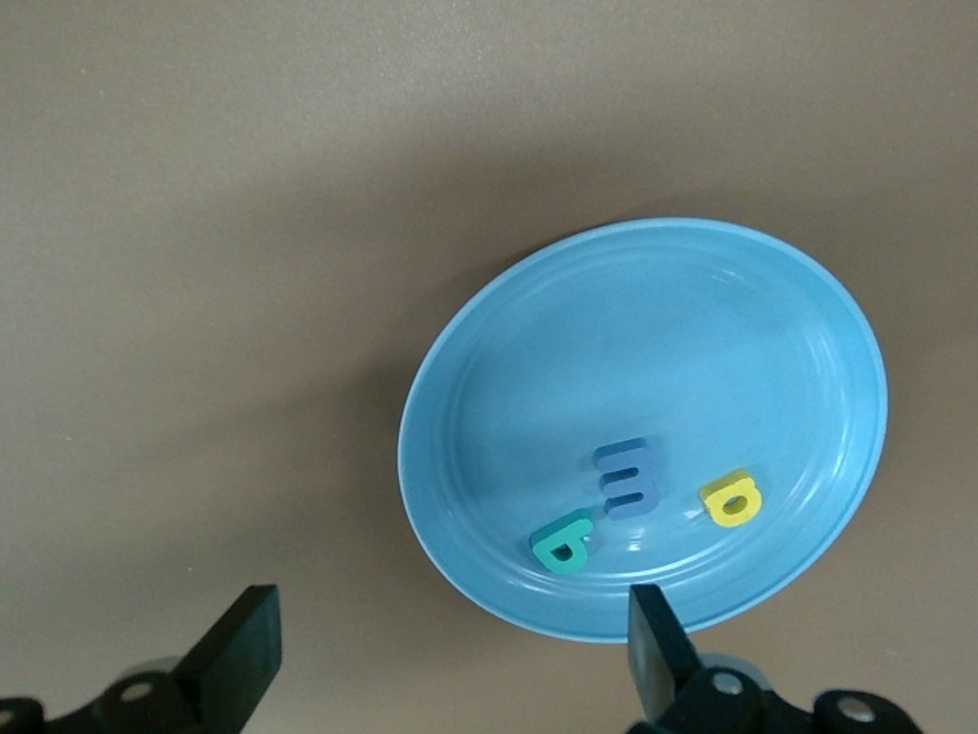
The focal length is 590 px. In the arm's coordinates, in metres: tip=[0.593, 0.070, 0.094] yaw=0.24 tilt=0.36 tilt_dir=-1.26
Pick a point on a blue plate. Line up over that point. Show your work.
Blue plate: pixel (694, 340)
Going straight down, the gripper lands at: (461, 429)
Error right in the image ≈ 0.096 m
Error up in the image ≈ 0.034 m
Image right, in the arm's axes = (cos(yaw), sin(yaw)) = (cos(0.24), sin(0.24)) = (0.971, 0.238)
Image up, in the arm's axes = (-sin(yaw), cos(yaw)) = (-0.238, 0.971)
Move = error right × image right + error up × image up = 0.096 × (0.971, 0.238) + 0.034 × (-0.238, 0.971) = (0.085, 0.056) m
New position = tip + move = (0.593, 0.070) + (0.085, 0.056) = (0.678, 0.126) m
Length of the move = √(0.085² + 0.056²) = 0.102 m
Already lined up (within 0.02 m)? 0.102 ≥ 0.02, so no
